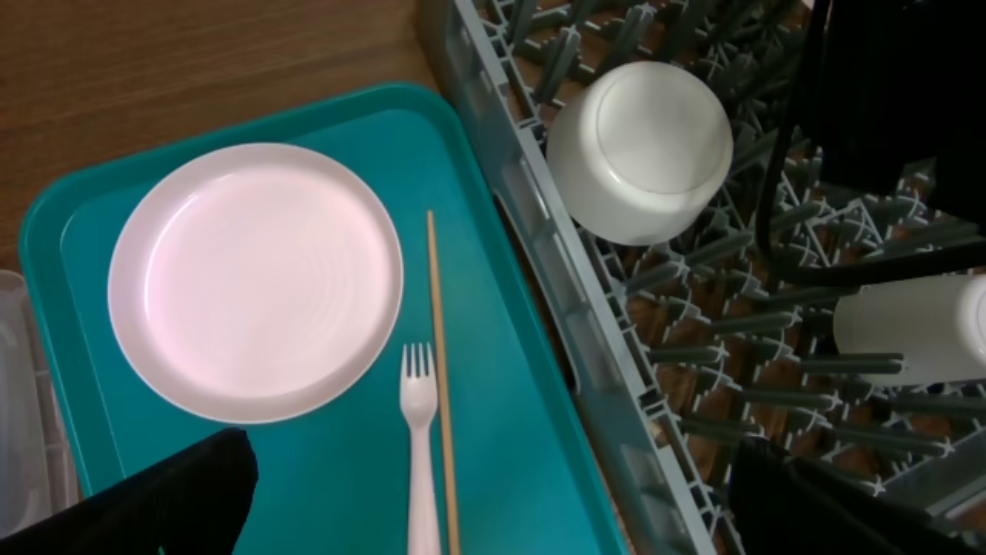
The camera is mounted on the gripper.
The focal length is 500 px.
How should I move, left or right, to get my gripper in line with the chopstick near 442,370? left
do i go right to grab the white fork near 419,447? No
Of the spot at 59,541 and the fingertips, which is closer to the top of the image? The fingertips
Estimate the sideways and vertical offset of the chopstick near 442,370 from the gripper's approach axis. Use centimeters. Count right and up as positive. [-4, -14]
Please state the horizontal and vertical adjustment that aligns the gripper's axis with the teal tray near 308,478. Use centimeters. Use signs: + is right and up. [-12, -19]
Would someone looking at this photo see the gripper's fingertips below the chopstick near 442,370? Yes
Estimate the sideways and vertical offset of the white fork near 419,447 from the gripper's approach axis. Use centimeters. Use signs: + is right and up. [-5, -17]
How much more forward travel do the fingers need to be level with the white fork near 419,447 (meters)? 0.18
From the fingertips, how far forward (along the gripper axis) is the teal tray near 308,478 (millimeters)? 165
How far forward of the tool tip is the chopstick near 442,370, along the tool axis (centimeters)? 21
